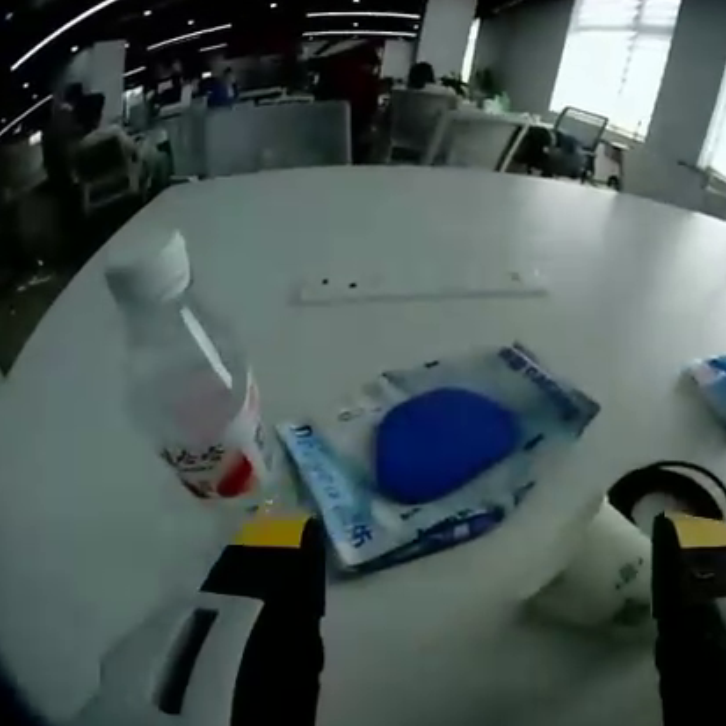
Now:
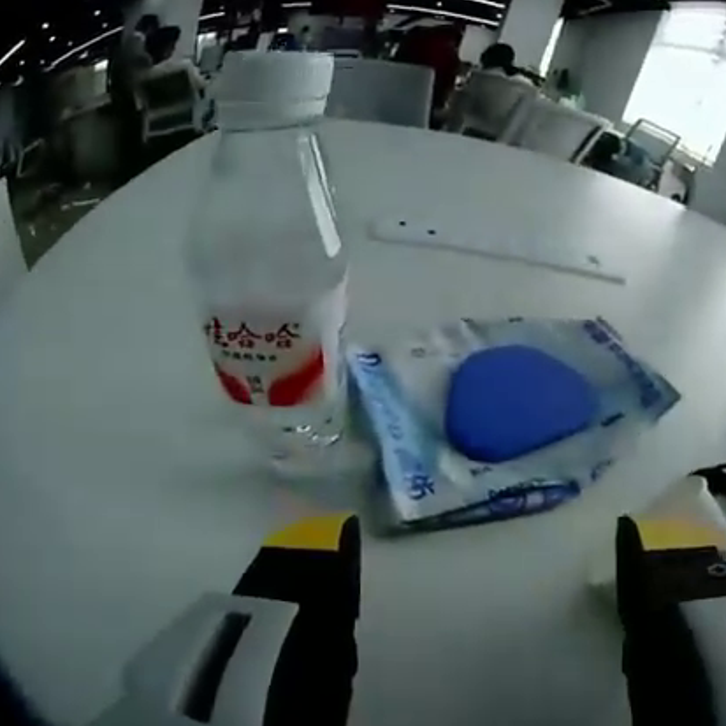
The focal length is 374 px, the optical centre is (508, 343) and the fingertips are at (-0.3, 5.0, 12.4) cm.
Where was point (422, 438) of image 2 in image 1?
[357, 492]
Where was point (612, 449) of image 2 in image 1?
[535, 470]
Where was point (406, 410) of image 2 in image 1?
[340, 470]
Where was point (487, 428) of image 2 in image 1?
[413, 473]
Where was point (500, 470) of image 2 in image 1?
[428, 509]
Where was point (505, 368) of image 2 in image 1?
[426, 414]
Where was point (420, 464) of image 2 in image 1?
[358, 516]
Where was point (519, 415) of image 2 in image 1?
[442, 456]
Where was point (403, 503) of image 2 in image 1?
[346, 552]
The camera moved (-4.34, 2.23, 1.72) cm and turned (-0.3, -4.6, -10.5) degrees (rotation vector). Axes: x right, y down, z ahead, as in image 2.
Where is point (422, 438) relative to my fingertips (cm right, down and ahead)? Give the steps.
Match in image 1: (357, 492)
Lens distortion: too large to triangulate
Depth by eye ≈ 19.0 cm
Right of the camera ≈ -4.5 cm
Down from the camera ≈ 5.0 cm
From the fingertips = (right, down, depth) − fingertips = (-4.5, 5.0, 19.0) − (-0.3, 5.0, 12.4) = (-4.2, 0.0, 6.6) cm
Is that point where the fingertips would close? no
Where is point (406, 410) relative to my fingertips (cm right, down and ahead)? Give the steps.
Match in image 1: (340, 470)
Lens distortion: too large to triangulate
Depth by eye ≈ 19.7 cm
Right of the camera ≈ -5.5 cm
Down from the camera ≈ 3.7 cm
From the fingertips = (right, down, depth) − fingertips = (-5.5, 3.7, 19.7) − (-0.3, 5.0, 12.4) = (-5.2, -1.3, 7.3) cm
Is that point where the fingertips would close? no
